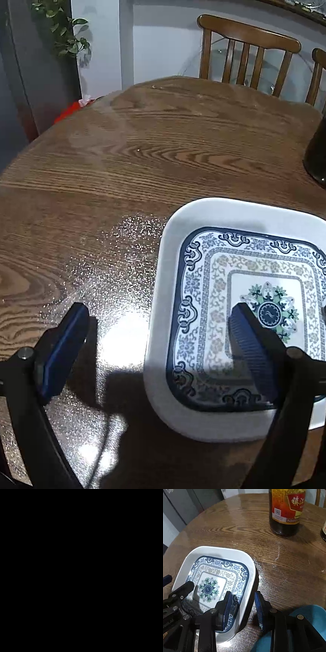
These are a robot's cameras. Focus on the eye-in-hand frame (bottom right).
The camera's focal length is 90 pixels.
how far away is the surface at (311, 579) from the large vinegar bottle seen at (287, 501)
12.7 cm
Under 6.5 cm from the camera, the large vinegar bottle seen at (287, 501)? Write 1 for yes and 0 for no.
0
For this image, determine the depth of the surface at (281, 538).
16.5 cm
What is the depth value of the surface at (223, 519)?
22.9 cm
Please estimate how far the surface at (230, 524) lies from the surface at (216, 566).
12.4 cm
I want to know how far the surface at (230, 524) is from the camera.
21.0 cm
Determine whether the surface at (292, 564) is positioned at a distance of less than 20 cm from the camera. Write 1 for yes and 0 for no.
1
